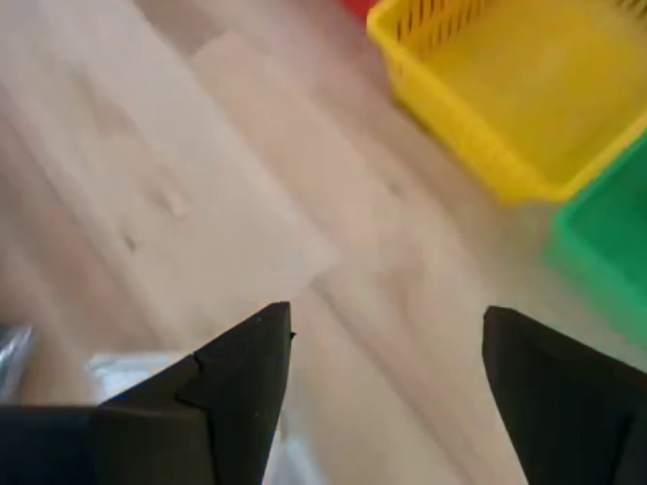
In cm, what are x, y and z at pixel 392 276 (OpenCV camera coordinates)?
(3.5, 1.7, 22.0)

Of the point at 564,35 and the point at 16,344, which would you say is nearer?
the point at 16,344

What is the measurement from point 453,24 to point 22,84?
9.77 inches

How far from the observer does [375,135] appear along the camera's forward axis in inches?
9.35

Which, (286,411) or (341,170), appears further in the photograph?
(341,170)

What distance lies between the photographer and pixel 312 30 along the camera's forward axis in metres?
0.256

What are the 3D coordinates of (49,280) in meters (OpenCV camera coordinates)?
(-0.143, 0.020, 0.235)

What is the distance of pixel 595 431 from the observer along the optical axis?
6.3cm

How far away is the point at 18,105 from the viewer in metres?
0.261

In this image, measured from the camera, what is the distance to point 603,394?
6.1cm

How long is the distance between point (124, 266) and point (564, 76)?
0.255 metres

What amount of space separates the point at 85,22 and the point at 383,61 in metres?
0.181

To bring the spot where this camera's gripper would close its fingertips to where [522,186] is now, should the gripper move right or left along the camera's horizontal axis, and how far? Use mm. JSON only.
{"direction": "right", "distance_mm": 69}

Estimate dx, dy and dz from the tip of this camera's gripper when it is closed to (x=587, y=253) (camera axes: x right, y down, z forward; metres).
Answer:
(0.083, -0.015, 0.052)

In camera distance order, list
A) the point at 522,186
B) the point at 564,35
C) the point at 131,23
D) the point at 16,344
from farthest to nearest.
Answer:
the point at 131,23, the point at 564,35, the point at 16,344, the point at 522,186

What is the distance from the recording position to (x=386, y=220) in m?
0.226

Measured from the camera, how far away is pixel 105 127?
0.829 ft

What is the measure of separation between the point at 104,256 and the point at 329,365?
0.131 metres

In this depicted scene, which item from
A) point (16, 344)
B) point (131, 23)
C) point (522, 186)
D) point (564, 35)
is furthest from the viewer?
point (131, 23)

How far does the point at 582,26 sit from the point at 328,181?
167mm

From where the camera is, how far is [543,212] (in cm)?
21.9

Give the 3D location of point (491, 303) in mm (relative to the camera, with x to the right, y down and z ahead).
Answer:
(83, 30, 212)

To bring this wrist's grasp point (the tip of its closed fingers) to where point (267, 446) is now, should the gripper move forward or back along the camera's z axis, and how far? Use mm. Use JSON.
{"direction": "back", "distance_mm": 20}

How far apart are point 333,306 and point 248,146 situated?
9.9 centimetres

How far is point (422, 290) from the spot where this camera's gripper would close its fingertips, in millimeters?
113

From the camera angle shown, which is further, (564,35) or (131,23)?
(131,23)

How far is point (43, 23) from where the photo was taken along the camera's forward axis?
10.73 inches
